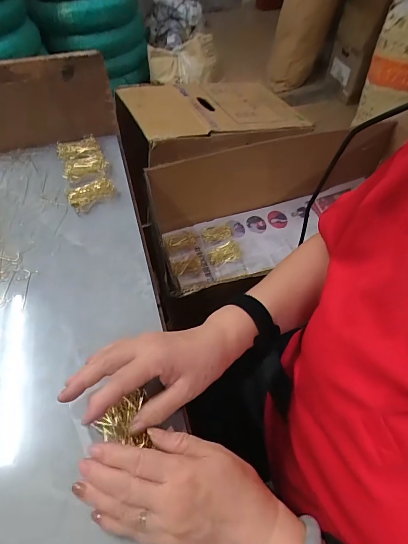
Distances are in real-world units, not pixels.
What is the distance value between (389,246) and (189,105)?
82.8 centimetres

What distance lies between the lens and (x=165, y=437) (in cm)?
29.3

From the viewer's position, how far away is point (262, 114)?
37.57 inches

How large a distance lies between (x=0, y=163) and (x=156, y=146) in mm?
322

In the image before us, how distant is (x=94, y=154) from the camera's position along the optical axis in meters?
0.610

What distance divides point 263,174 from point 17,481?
741 millimetres

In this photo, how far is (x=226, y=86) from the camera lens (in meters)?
1.084

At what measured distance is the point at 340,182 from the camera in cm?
91.3

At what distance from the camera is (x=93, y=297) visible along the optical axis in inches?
17.08

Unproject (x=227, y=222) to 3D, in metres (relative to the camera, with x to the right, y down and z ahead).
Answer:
(0.061, -0.127, 0.883)

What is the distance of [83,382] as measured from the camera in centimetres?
30.4

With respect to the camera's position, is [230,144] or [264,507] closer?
[264,507]

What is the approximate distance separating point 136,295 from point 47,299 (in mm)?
110

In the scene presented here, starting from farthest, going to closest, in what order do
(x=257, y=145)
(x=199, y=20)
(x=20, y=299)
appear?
(x=199, y=20), (x=257, y=145), (x=20, y=299)

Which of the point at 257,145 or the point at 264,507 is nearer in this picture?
the point at 264,507

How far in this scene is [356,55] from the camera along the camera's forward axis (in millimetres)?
2337

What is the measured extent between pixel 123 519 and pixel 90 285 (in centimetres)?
26.3

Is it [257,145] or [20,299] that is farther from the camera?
[257,145]

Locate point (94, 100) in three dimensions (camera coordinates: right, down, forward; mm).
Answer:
(-198, -310, 624)

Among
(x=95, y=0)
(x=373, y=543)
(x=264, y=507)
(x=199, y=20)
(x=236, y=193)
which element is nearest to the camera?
(x=373, y=543)

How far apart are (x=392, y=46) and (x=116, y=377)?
180.8 centimetres

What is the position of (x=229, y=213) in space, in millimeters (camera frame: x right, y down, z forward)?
(66, -150, 890)

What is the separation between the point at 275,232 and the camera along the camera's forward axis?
0.865 meters
